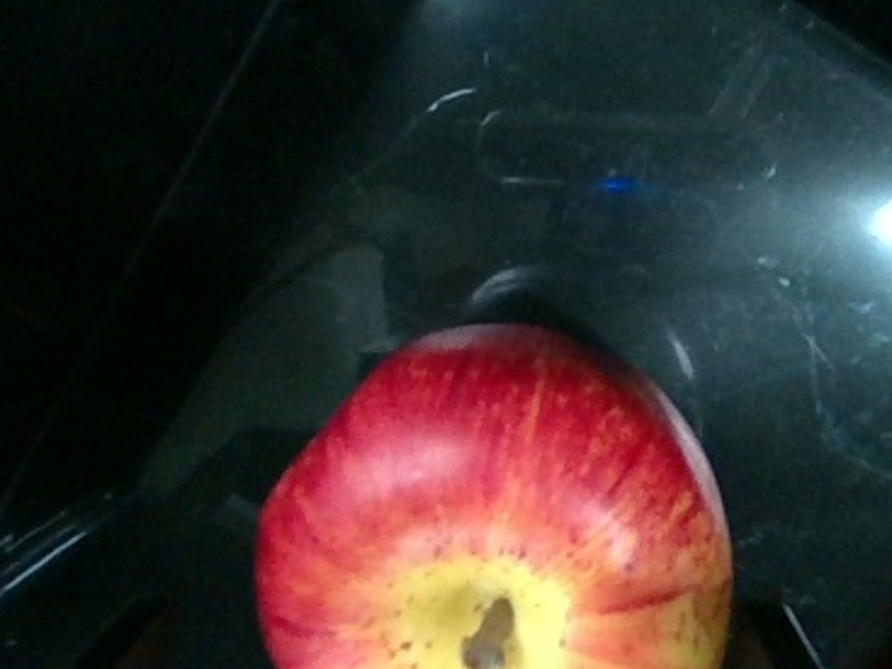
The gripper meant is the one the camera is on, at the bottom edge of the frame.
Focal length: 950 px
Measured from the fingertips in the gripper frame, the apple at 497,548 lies eight millimetres right, thirty-four millimetres up and thirty-nine millimetres back.
